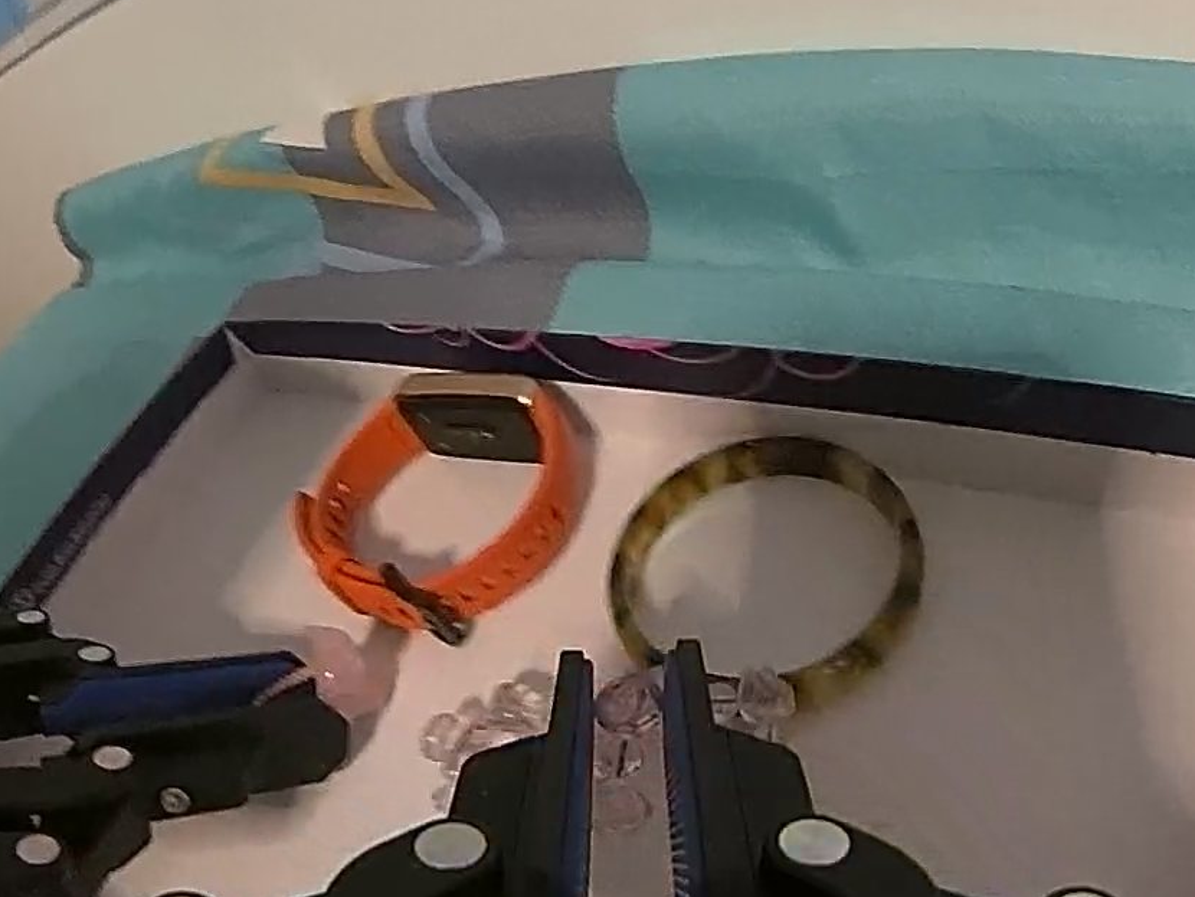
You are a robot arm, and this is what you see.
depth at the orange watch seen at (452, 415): 21 cm
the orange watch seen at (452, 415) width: 7 cm
